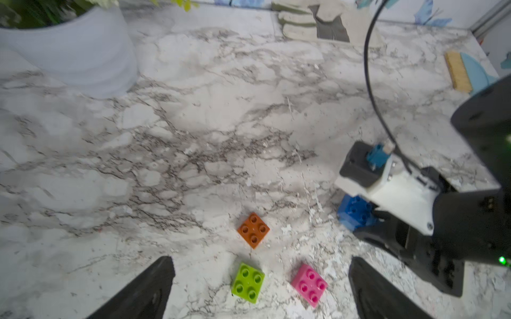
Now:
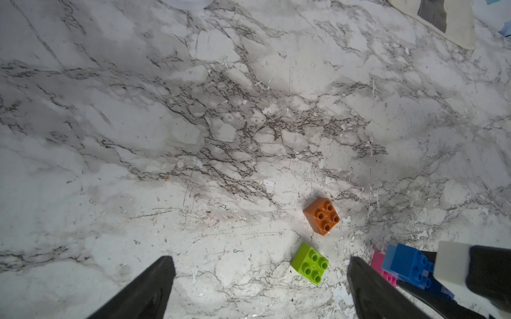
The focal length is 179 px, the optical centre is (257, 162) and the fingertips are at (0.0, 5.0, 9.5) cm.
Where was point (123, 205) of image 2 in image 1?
[61, 262]
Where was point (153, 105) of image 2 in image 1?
[87, 173]
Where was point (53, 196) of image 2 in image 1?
[3, 268]
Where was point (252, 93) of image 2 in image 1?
[173, 141]
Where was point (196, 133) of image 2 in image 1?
[125, 185]
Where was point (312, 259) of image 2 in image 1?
[243, 276]
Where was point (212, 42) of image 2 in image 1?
[135, 113]
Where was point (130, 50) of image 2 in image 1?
[69, 138]
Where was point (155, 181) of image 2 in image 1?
[90, 235]
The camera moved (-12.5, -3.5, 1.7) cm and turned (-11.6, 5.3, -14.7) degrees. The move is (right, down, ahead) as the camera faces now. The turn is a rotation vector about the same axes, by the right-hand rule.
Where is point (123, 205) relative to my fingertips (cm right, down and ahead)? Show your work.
In image 1: (61, 262)
Lens distortion: small
Corrected for the turn = (61, 262) rotated by (11.6, -5.3, 14.7) degrees = (19, 172)
Shift in x = 19 − 123 = -104 px
Pixels from centre = 19 − 257 = -238 px
Depth = (focal length × move right − pixels from centre × move ahead) ÷ shift = (179 × (-12.5) − (-238) × 1.7) ÷ (-104) = (-2237.5 − (-404.6)) ÷ (-104) = -1832.9 ÷ (-104) = 17.6 cm
Right of the camera ≈ -13.2 cm
Down from the camera ≈ 4.0 cm
From the fingertips = (right, down, depth) − fingertips = (-13.2, 4.0, 17.6) − (0.0, 5.0, 9.5) = (-13.2, -1.0, 8.1) cm
Between the fingers? no
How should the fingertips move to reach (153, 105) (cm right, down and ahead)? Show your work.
In image 1: (87, 173)
Lens distortion: small
Corrected for the turn = (87, 173) rotated by (11.6, -5.3, 14.7) degrees = (54, 84)
Shift in x = 54 − 153 = -99 px
Pixels from centre = 54 − 257 = -203 px
Depth = (focal length × move right − pixels from centre × move ahead) ÷ shift = (179 × (-12.5) − (-203) × 1.7) ÷ (-99) = (-2237.5 − (-345.1)) ÷ (-99) = -1892.4 ÷ (-99) = 19.1 cm
Right of the camera ≈ -11.1 cm
Down from the camera ≈ -5.7 cm
From the fingertips = (right, down, depth) − fingertips = (-11.1, -5.7, 19.1) − (0.0, 5.0, 9.5) = (-11.1, -10.7, 9.6) cm
Between the fingers? no
